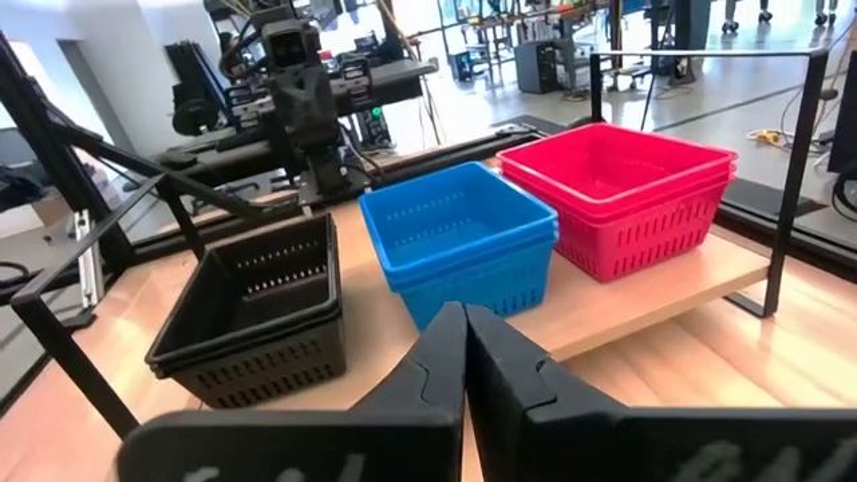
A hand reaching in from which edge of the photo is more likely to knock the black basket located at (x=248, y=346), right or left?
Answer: Left.
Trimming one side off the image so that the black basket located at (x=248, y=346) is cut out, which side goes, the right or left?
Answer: Left.
